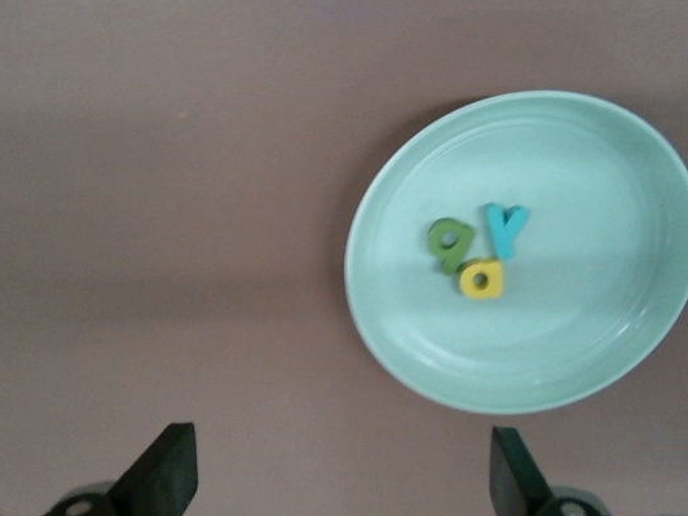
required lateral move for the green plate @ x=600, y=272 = right
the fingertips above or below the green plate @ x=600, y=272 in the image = below
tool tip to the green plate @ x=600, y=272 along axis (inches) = 5.8
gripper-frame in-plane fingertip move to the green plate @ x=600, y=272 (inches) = right: 5.8 and up: 1.3
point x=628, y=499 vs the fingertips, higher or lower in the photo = lower
